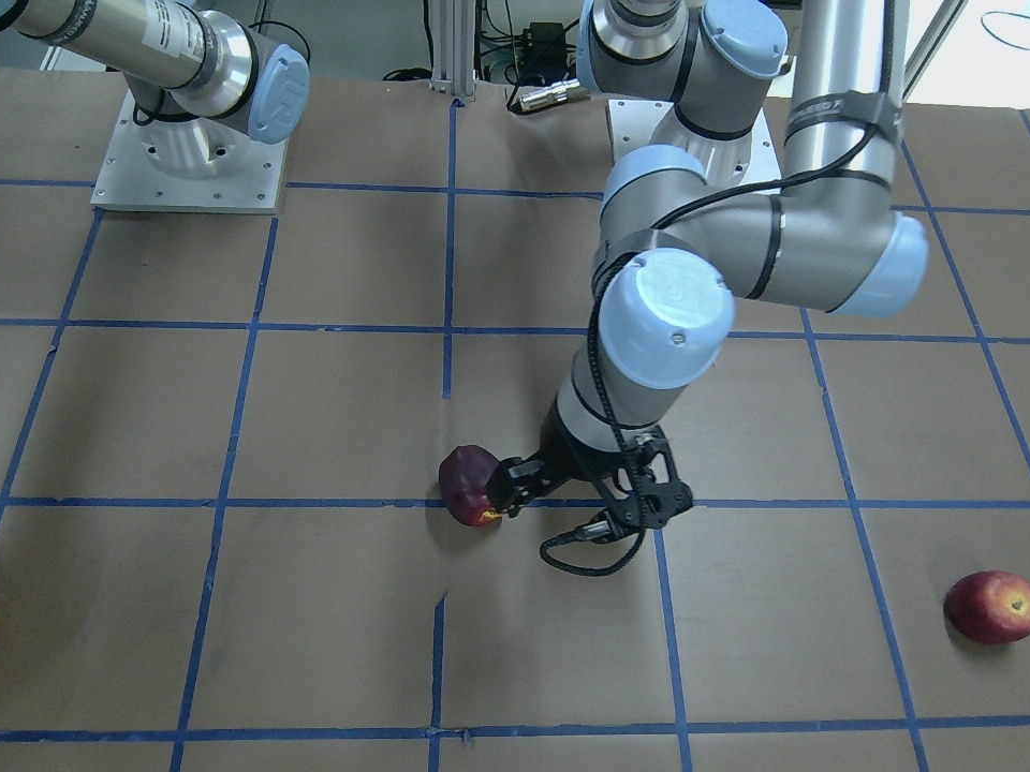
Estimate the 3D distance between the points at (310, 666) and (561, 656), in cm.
25.7
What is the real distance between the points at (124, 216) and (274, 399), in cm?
37.7
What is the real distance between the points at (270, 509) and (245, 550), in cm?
5.1
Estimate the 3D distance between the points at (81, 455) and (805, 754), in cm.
84.6
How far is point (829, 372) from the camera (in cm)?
96.3
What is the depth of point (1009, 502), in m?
0.887
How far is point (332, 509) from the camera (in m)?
0.839
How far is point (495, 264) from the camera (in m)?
1.030
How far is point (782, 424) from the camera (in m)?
0.926
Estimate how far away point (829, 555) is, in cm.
84.0
